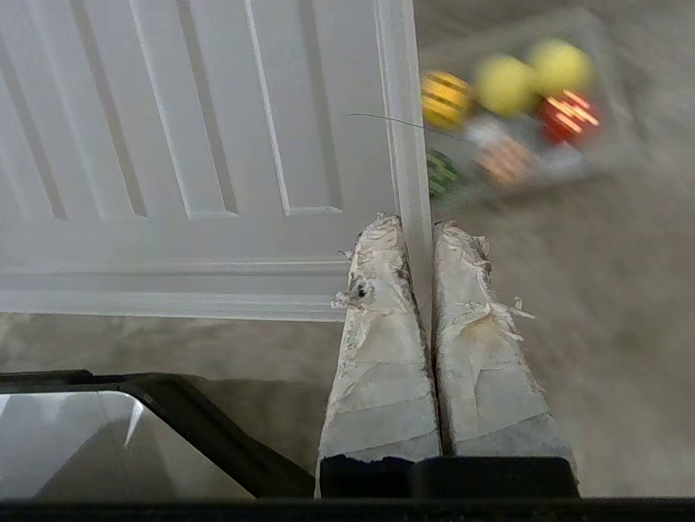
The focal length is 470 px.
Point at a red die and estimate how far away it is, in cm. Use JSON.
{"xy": [567, 113], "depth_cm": 55.6}
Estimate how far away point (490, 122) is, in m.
0.606
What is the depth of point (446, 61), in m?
0.607
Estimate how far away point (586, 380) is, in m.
0.593
